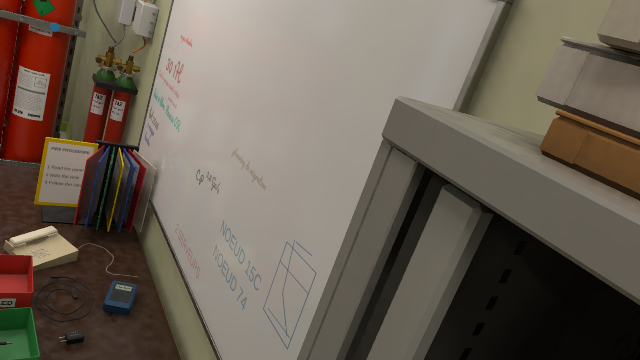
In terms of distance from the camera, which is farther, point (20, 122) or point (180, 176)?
point (20, 122)

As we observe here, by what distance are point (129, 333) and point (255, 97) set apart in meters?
0.996

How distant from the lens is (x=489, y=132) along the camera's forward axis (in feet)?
1.140

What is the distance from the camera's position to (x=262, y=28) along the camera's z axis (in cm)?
158.4

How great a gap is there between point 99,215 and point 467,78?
192.5 cm

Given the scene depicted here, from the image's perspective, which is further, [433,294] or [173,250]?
[173,250]

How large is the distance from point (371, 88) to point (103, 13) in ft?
12.918

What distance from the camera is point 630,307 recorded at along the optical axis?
0.526 m

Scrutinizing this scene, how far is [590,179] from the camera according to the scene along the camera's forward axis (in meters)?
0.295

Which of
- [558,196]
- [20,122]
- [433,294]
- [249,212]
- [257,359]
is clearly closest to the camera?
[558,196]

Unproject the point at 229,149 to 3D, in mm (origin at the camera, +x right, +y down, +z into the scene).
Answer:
(-300, -101, 1688)

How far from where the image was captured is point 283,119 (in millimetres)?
1401

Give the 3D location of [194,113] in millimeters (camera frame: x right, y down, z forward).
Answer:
(-499, -264, 2022)

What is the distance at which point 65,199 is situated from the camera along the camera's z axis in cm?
240.6

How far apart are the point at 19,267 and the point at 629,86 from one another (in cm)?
213.9

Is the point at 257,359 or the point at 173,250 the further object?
the point at 173,250

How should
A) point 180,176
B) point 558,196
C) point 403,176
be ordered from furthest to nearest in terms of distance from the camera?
1. point 180,176
2. point 403,176
3. point 558,196

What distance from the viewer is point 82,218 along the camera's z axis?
2451 mm

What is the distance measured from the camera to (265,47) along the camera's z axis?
5.085 feet

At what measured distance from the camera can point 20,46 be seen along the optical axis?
3.090 metres

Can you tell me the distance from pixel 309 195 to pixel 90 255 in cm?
141.0

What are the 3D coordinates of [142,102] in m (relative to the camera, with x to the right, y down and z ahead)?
(-0.980, -0.428, 2.809)

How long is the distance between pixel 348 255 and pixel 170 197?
1.861m
